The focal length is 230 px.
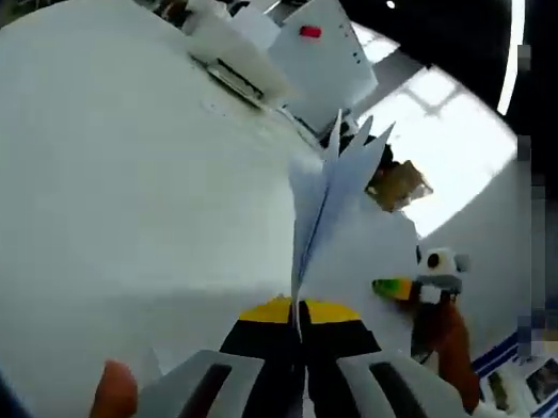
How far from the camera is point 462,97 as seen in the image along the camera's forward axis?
6.482 ft

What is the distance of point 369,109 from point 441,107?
103.1cm

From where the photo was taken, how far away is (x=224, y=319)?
175mm

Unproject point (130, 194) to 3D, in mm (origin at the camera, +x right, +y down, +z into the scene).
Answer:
(-138, -11, 175)

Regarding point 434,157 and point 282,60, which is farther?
point 434,157

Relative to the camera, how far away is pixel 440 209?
6.449ft

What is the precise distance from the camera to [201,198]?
25.6cm

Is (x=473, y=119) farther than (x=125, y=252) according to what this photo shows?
Yes

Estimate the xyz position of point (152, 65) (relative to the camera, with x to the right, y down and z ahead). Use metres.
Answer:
(-0.281, -0.300, 0.354)

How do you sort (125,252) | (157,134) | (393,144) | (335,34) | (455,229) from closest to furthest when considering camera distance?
(125,252) < (157,134) < (335,34) < (455,229) < (393,144)

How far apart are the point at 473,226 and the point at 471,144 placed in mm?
998

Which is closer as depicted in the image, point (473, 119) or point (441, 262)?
point (441, 262)

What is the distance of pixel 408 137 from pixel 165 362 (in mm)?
2948

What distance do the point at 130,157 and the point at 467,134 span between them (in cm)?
307.7

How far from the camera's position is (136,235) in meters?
0.16

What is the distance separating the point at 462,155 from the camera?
1.91 meters

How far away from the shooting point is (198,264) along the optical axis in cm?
19.4

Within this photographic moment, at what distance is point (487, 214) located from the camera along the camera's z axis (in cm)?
163.0

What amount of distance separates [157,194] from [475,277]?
262.1 centimetres

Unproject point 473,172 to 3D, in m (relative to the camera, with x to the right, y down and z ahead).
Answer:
(2.176, -0.378, 1.805)

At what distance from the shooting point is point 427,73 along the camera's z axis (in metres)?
2.32

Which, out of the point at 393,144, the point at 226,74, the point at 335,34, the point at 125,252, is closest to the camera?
the point at 125,252

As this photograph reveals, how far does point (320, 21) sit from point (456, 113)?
7.843 feet
